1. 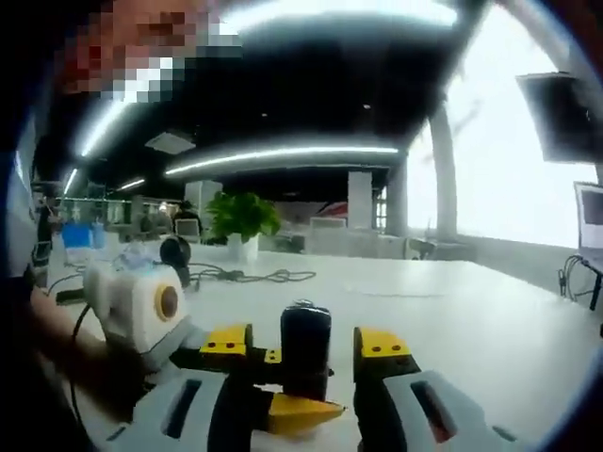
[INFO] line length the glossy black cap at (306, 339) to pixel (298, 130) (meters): 3.7
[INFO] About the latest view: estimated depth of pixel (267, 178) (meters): 5.0
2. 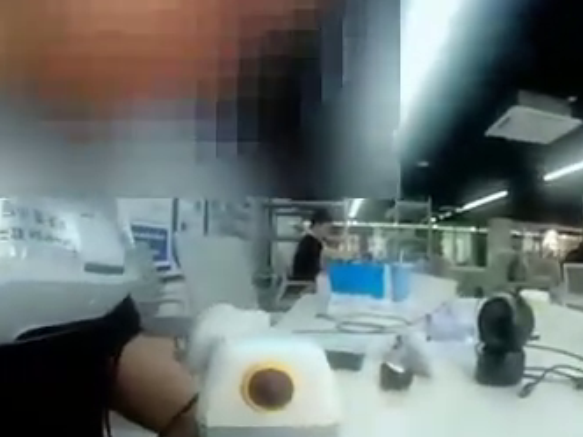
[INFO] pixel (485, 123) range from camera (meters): 4.1
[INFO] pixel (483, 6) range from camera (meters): 2.2
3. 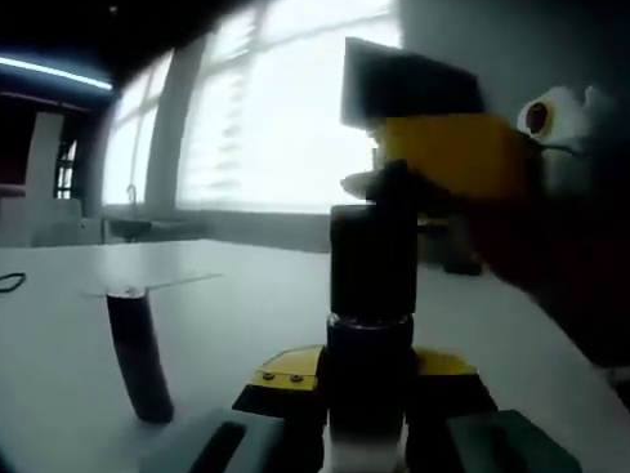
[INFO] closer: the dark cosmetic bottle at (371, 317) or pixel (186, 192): dark cosmetic bottle at (371, 317)
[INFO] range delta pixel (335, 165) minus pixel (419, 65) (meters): 0.4
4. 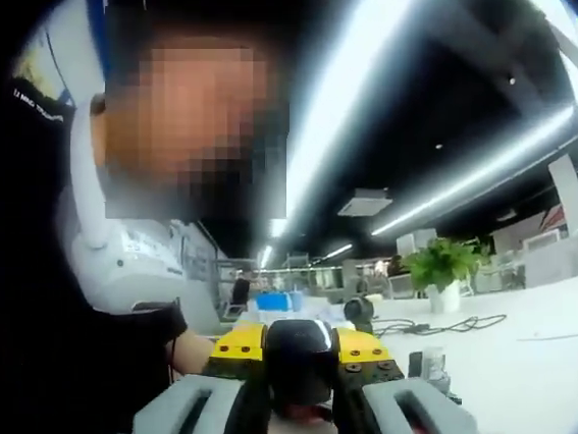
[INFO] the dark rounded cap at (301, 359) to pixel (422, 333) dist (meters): 0.6
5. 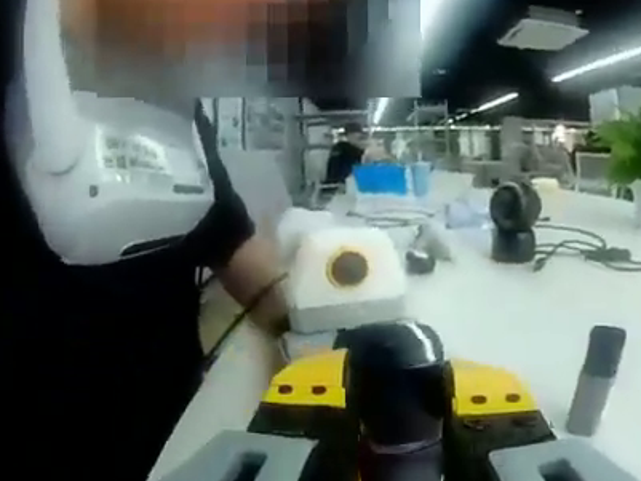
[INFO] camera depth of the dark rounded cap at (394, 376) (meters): 0.1
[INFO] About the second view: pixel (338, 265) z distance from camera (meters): 1.5
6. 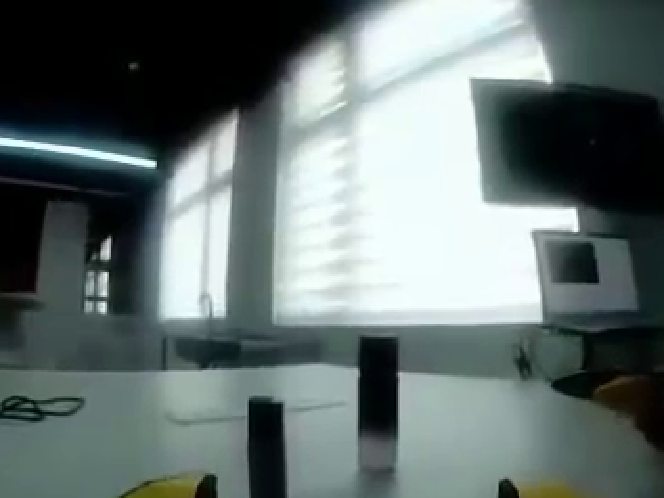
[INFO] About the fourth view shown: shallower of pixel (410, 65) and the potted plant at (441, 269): potted plant at (441, 269)
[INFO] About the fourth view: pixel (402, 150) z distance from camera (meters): 2.9
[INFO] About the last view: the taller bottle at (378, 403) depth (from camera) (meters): 0.3
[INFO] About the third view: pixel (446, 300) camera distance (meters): 0.4
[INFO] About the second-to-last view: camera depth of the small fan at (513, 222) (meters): 0.5
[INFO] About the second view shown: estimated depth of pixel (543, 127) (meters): 3.6
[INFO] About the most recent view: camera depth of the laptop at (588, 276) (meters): 0.9
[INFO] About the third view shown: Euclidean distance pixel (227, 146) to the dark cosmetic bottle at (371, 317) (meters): 1.9
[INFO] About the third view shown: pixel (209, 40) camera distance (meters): 1.9
